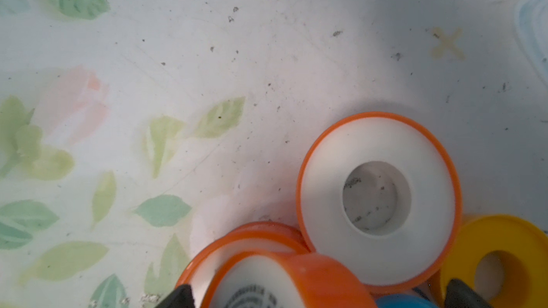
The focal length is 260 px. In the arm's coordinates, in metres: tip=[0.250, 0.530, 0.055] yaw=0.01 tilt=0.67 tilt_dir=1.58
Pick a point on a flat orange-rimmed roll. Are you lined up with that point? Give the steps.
Flat orange-rimmed roll: pixel (378, 199)
Going straight down, the gripper lands at: (313, 266)
Gap right in the picture ≈ 0.035 m
Gap up in the picture ≈ 0.032 m
Picture right, in the arm's axes = (cos(yaw), sin(yaw)) = (cos(0.01), sin(0.01)) = (1.000, 0.010)
Picture up, in the arm's axes = (-sin(yaw), cos(yaw)) = (-0.010, 1.000)
Move = gap right × picture right + gap up × picture up = 0.035 × (1.000, 0.010) + 0.032 × (-0.010, 1.000) = (0.035, 0.032) m
Target = tip + move = (0.250, 0.530) + (0.035, 0.032) = (0.285, 0.562) m
Length of the move = √(0.035² + 0.032²) = 0.047 m
Lined up (within 0.02 m)? 0.047 ≥ 0.02, so no
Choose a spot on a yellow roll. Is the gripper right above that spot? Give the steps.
Yellow roll: pixel (501, 276)
Going straight down, the gripper lands at: (313, 266)
Gap right in the picture ≈ 0.098 m
Gap up in the picture ≈ -0.004 m
Picture right, in the arm's axes = (cos(yaw), sin(yaw)) = (cos(0.01), sin(0.01)) = (1.000, 0.010)
Picture up, in the arm's axes = (-sin(yaw), cos(yaw)) = (-0.010, 1.000)
Move = gap right × picture right + gap up × picture up = 0.098 × (1.000, 0.010) + (-0.004) × (-0.010, 1.000) = (0.098, -0.003) m
Target = tip + move = (0.250, 0.530) + (0.098, -0.003) = (0.348, 0.527) m
Length of the move = √(0.098² + (-0.003)²) = 0.098 m
Lined up (within 0.02 m)? 0.098 ≥ 0.02, so no
